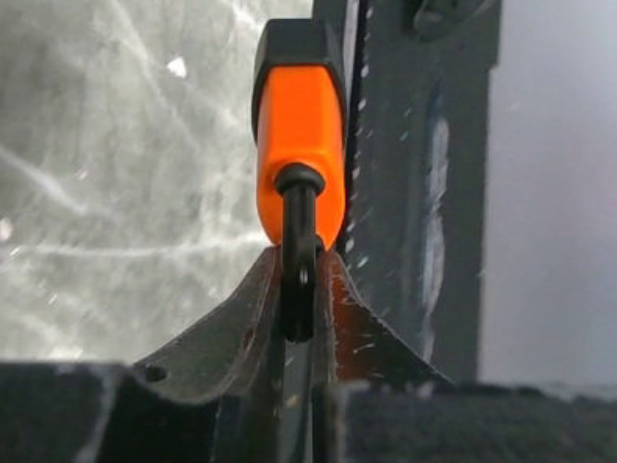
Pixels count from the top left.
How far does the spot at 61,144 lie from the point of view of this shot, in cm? 25.8 cm
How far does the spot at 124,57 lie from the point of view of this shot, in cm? 27.4 cm
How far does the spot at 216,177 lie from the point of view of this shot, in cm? 30.0 cm
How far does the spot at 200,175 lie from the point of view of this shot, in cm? 29.5 cm
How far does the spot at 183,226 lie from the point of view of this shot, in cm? 28.9 cm
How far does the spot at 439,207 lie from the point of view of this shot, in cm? 38.7 cm
